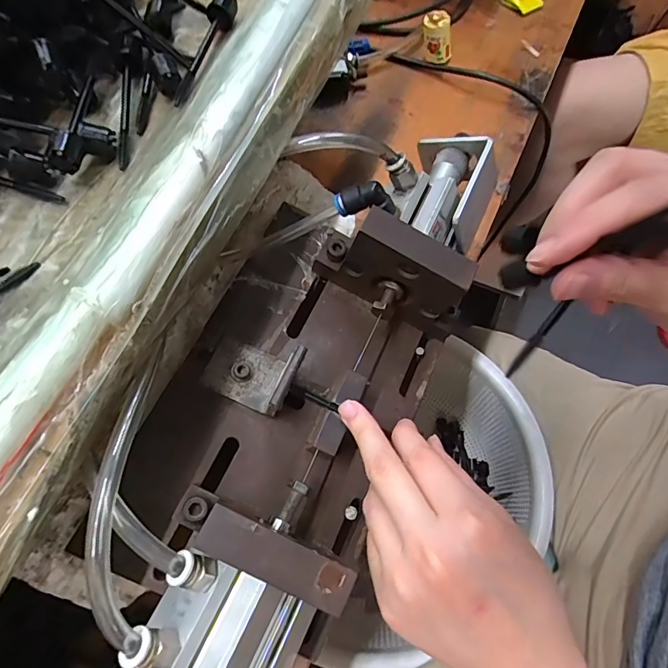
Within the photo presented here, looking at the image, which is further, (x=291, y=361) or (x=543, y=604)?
(x=291, y=361)

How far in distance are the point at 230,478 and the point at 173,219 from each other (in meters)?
0.145

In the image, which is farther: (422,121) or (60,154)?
(422,121)

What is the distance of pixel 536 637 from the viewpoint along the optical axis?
175 millimetres

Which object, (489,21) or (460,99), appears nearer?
(460,99)

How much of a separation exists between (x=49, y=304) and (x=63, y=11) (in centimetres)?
16.4

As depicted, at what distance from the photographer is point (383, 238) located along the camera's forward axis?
0.814ft

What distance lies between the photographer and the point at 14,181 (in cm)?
23.3

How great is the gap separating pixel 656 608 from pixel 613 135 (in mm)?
587

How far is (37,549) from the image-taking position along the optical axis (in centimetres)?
24.2

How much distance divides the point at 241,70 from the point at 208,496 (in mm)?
227

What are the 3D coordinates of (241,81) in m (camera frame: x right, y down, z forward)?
(-0.048, -0.132, 0.245)

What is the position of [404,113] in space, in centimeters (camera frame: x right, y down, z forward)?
(7.0, -21.4, 44.4)

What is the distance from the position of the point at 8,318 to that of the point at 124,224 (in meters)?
0.066

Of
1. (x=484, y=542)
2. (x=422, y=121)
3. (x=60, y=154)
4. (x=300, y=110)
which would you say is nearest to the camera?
(x=484, y=542)

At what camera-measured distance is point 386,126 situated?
443 millimetres

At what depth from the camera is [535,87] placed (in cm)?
44.7

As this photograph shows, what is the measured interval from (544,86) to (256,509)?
0.471 m

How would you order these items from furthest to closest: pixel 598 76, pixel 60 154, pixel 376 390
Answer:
pixel 598 76
pixel 376 390
pixel 60 154

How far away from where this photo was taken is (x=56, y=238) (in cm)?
22.6

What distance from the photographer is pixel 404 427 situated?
9.42 inches

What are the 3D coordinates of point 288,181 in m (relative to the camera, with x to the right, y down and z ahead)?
(-0.033, -0.115, 0.348)

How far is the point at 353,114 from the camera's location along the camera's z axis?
1.469ft
